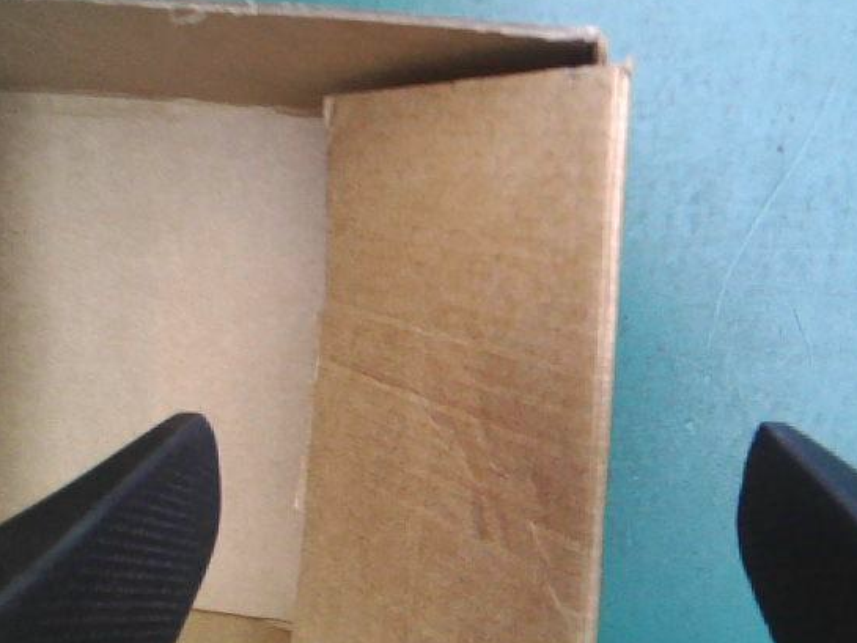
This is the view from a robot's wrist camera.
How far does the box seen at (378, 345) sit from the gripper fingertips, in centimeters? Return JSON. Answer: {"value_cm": 8.0}
